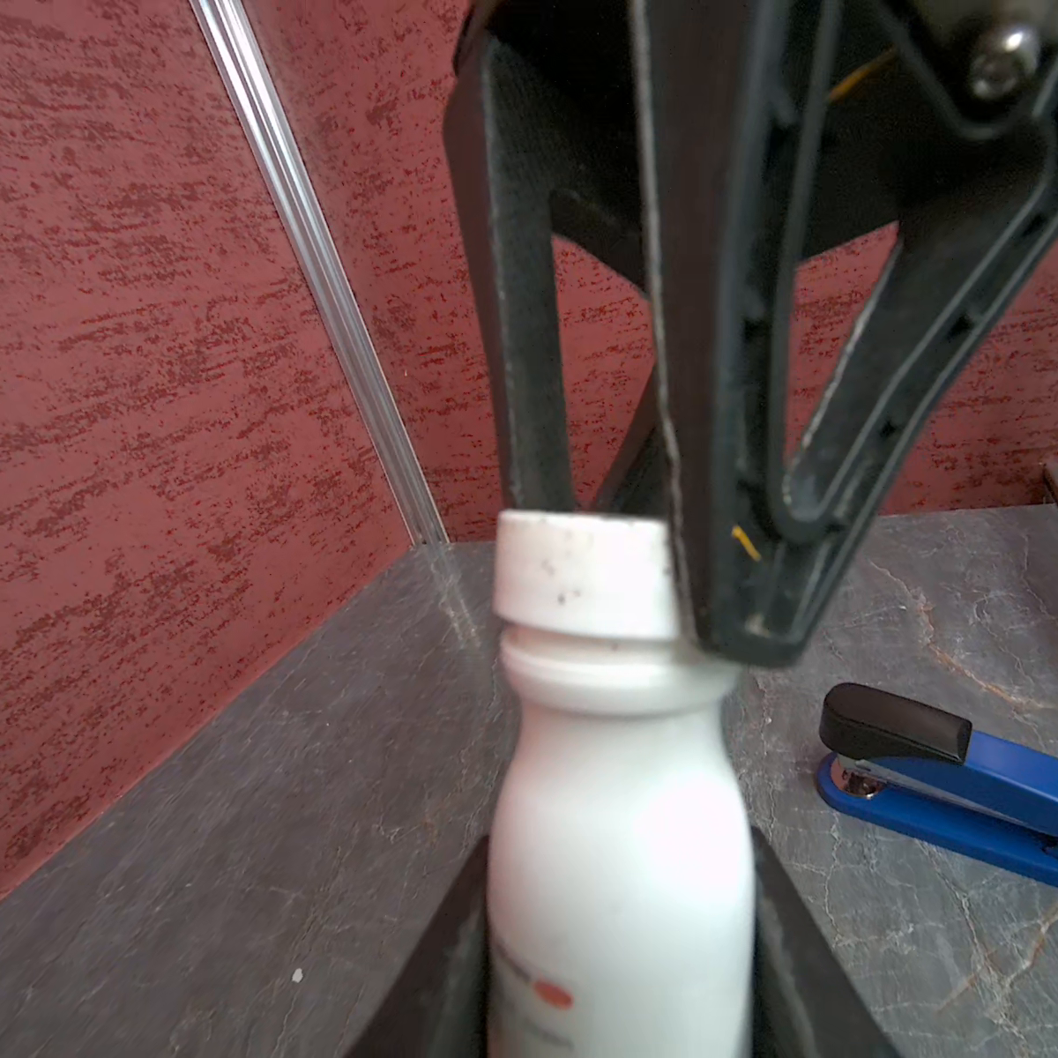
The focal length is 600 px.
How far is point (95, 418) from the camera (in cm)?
49.8
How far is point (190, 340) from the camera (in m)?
0.575
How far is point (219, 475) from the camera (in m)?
0.592
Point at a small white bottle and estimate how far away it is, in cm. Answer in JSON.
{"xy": [621, 825], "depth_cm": 6.4}
